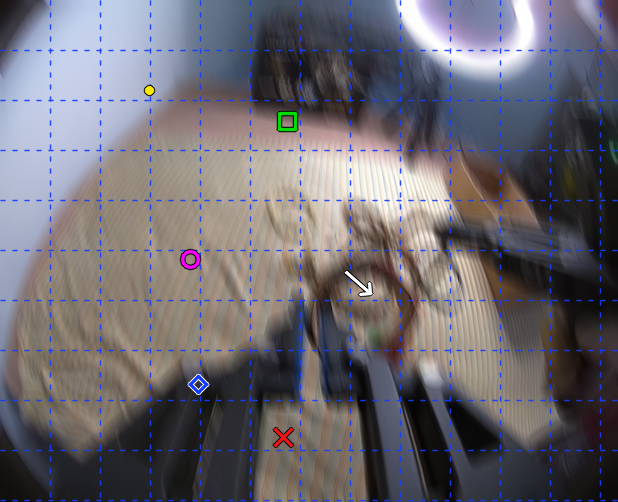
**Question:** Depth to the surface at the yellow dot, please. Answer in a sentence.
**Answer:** The picture puts the surface at the yellow dot at a depth of 0.338 meters.

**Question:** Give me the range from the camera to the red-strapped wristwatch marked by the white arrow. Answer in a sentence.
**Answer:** Looking through the camera, the red-strapped wristwatch marked by the white arrow is about 0.225 meters away.

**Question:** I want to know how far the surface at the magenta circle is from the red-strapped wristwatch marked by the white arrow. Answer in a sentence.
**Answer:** Going straight from the surface at the magenta circle to the red-strapped wristwatch marked by the white arrow covers 0.180 meters.

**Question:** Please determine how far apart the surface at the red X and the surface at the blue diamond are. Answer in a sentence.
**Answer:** The 3D distance between the surface at the red X and the surface at the blue diamond comes to 0.133 meters.

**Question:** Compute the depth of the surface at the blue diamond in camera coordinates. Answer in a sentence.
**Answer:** In this image, the depth of the surface at the blue diamond is roughly 0.059 meters.

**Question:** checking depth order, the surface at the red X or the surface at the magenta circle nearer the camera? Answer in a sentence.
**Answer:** Between the surface at the red X and the surface at the magenta circle, the lens is nearest to the surface at the red X.

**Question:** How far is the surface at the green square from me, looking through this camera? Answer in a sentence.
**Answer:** The camera sees the surface at the green square at a depth of 0.416 meters.

